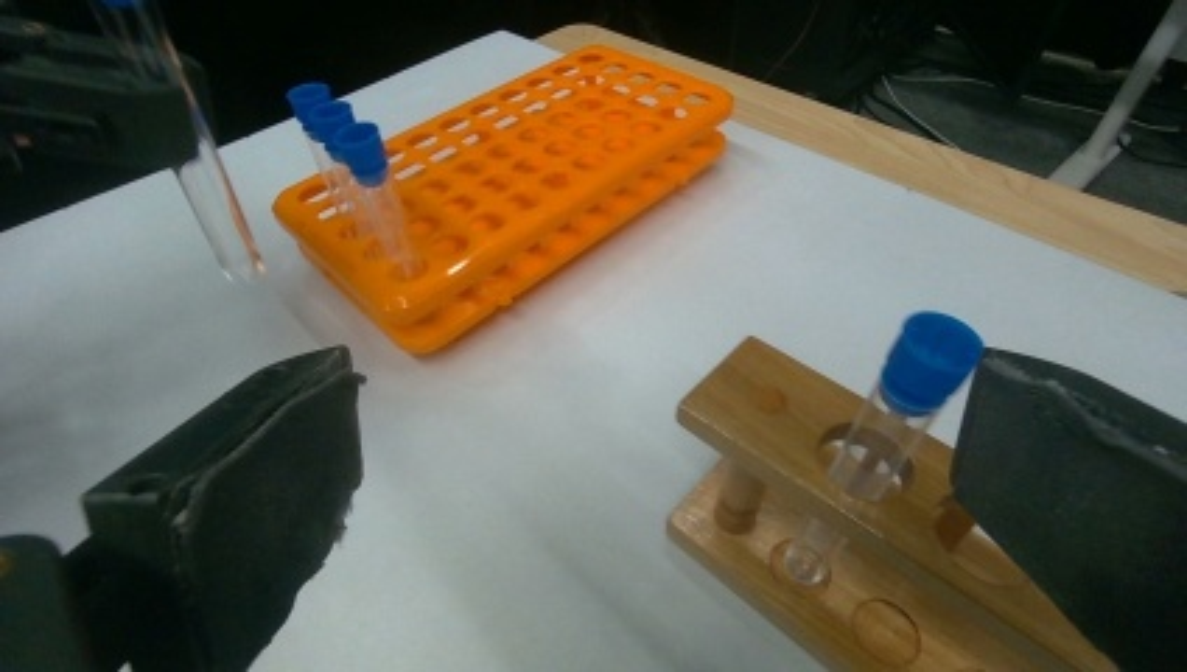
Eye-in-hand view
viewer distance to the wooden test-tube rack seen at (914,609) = 19 cm
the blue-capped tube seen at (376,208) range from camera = 24 cm
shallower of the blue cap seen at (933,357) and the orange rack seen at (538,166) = the blue cap
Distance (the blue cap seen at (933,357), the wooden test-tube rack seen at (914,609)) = 11 cm
